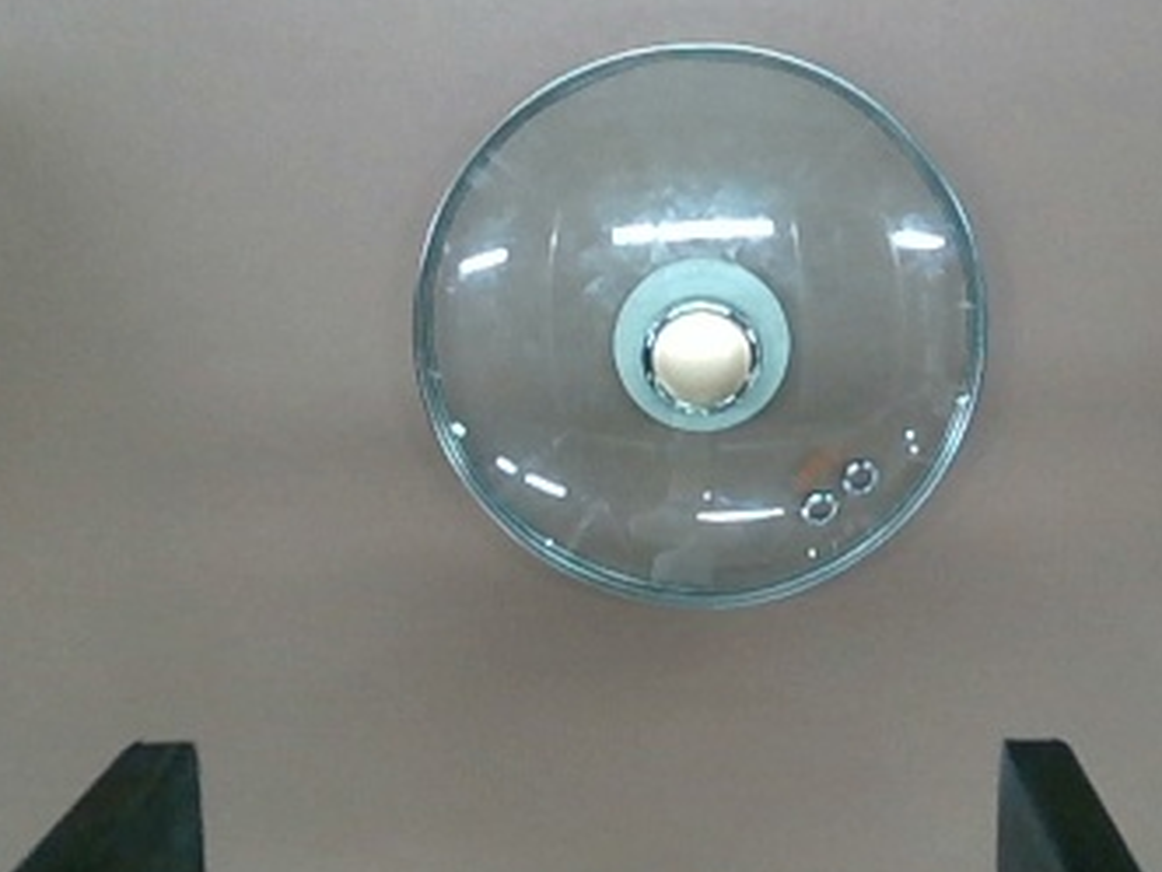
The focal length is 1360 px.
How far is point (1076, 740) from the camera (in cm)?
59.0
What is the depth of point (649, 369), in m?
0.522
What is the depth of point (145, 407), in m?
0.579
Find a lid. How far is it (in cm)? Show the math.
Position in the image: (698, 295)
Edge pixels: (418, 325), (981, 325)
Size in the image = 981 - 418 = 563 px
Real size: about 23.7 cm
Distance from the camera = focal length * real size / size in the image = 1360 * 23.7 / 563 = 57.3 cm
